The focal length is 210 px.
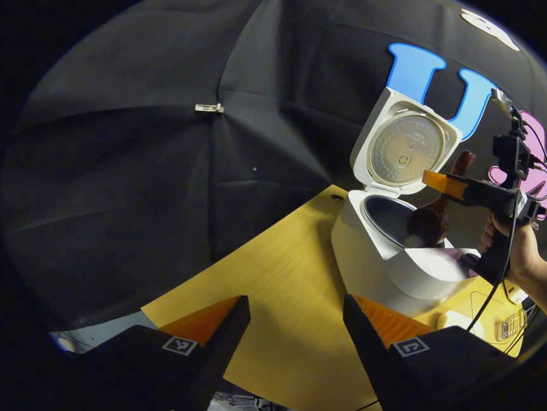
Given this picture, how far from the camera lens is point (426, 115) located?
11.14 inches

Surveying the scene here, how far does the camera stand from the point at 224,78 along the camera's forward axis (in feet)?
1.672

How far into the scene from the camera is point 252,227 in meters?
0.862

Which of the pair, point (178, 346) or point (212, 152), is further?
point (212, 152)

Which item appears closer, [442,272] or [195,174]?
[442,272]

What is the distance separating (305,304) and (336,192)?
1.800ft

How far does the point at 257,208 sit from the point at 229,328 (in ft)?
2.421

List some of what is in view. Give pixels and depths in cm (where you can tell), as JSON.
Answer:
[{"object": "dark wooden spoon", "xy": [436, 213]}, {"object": "yellow wooden table", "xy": [279, 293], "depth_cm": 31.3}, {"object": "white rice cooker", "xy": [374, 261], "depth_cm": 26.0}]

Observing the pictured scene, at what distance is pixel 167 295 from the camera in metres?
0.254

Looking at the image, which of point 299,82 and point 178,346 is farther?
point 299,82

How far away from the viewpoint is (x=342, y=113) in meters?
0.540

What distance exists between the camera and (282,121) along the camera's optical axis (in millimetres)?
651

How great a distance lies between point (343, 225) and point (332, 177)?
16.52 inches

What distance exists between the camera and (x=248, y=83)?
21.63 inches

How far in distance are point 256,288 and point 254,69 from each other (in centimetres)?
69.2

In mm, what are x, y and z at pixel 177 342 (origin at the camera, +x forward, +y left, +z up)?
(68, 49, -73)

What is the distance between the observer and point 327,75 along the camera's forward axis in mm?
486

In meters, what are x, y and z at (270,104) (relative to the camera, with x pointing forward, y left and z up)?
(0.615, 0.021, 0.392)
